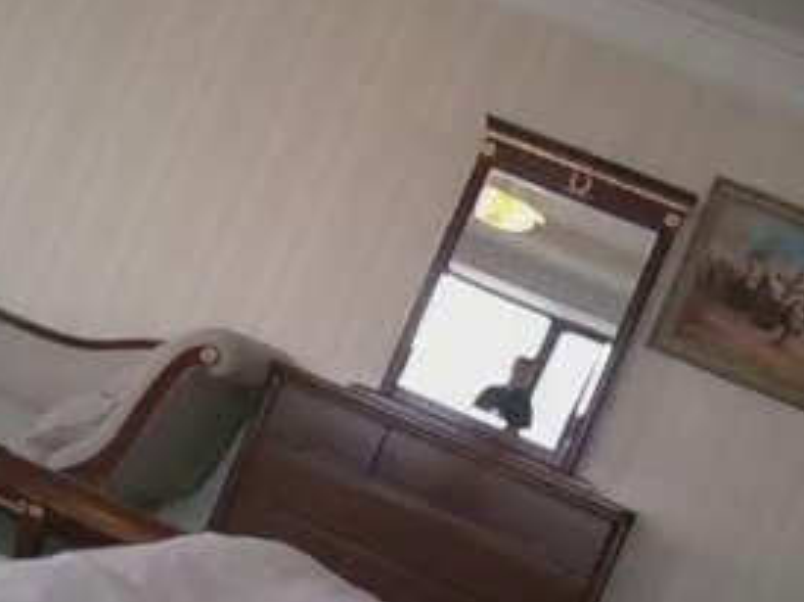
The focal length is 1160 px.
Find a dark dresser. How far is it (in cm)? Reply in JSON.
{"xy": [482, 538], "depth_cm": 327.8}
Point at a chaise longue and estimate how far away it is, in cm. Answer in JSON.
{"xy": [130, 415], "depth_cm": 314.3}
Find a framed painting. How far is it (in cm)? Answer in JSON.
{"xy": [802, 309], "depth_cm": 367.2}
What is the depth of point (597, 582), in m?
3.24
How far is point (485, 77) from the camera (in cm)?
381.9
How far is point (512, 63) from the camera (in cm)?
381.3
